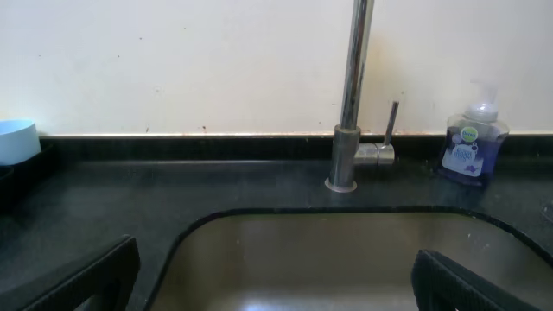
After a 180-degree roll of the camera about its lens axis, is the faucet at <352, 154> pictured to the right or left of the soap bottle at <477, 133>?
right
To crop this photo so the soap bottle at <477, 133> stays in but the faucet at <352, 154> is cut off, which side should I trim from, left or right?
left
